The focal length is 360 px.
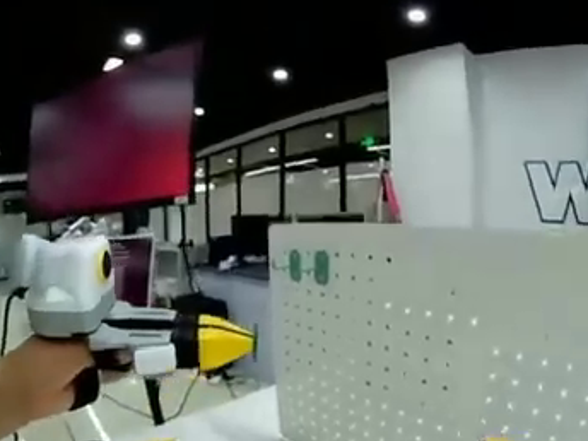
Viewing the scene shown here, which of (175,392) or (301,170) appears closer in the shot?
(175,392)

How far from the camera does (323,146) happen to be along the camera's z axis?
14.433 ft

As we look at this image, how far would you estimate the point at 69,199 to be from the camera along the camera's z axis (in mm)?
774

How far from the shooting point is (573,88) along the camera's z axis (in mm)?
1946

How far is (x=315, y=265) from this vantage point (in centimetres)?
46.9

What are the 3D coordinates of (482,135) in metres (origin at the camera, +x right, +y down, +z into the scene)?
(1.445, -0.715, 2.508)

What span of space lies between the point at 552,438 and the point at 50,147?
1147 millimetres

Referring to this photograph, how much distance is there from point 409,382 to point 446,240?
16.4 centimetres

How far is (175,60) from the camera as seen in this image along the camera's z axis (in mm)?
686

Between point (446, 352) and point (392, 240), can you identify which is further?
point (392, 240)

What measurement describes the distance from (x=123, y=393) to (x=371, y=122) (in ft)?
11.75

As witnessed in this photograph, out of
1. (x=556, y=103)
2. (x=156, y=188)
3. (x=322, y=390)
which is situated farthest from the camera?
(x=556, y=103)

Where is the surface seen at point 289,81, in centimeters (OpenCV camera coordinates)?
(-7.9, -168.9, 414.0)

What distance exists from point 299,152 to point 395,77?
80.89 inches

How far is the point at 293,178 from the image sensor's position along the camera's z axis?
188.91 inches

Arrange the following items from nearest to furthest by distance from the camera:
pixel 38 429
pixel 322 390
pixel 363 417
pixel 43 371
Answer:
pixel 43 371 < pixel 363 417 < pixel 322 390 < pixel 38 429

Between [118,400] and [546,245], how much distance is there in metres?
2.78

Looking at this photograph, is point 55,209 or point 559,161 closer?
point 55,209

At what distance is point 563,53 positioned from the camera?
1.97m

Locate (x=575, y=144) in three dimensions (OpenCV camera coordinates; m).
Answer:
(1.963, -0.645, 1.975)

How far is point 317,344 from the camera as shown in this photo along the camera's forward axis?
0.47 metres

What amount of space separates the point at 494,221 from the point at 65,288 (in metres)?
2.82

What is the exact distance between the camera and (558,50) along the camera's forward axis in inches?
78.81
